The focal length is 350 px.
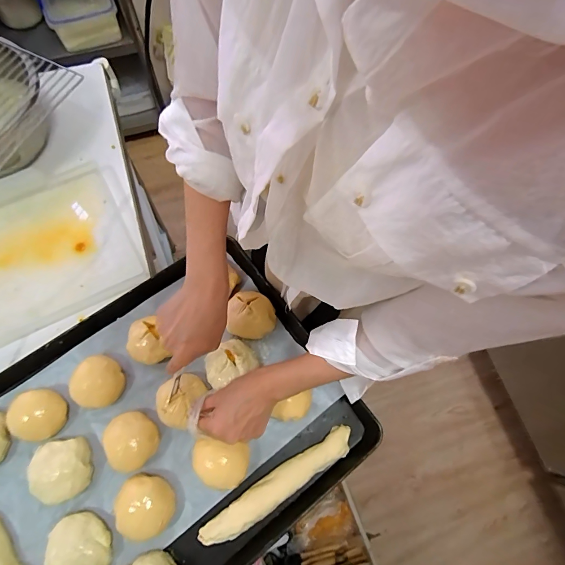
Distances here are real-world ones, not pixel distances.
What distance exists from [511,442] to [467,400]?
19.5cm

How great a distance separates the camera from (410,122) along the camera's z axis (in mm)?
171

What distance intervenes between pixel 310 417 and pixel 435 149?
43.6cm

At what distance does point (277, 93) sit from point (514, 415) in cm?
154.0

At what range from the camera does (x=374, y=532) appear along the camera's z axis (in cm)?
118.7

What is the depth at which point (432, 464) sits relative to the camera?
1302 mm

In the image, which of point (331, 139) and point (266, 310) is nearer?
point (331, 139)

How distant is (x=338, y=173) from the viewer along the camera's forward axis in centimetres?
22.6

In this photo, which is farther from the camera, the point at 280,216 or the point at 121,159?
the point at 121,159

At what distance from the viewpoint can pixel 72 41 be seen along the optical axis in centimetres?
115.6

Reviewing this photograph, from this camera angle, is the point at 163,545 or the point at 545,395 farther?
the point at 545,395

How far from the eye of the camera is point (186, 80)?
0.31m

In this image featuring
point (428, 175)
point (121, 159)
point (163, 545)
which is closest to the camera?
point (428, 175)

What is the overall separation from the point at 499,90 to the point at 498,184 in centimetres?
3.9

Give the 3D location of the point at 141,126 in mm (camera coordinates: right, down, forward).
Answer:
(-670, -740, 1635)

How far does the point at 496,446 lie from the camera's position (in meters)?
1.31

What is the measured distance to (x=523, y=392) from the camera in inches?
45.83

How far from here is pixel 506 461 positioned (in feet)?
4.24

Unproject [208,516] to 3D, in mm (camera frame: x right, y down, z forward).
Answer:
(-100, 315, 458)

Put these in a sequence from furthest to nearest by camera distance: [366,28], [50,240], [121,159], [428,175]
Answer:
[121,159]
[50,240]
[428,175]
[366,28]

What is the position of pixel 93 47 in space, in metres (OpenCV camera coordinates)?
(-0.649, -0.806, 1.177)

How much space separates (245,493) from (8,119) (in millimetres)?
659

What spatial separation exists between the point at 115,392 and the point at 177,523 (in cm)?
19.5
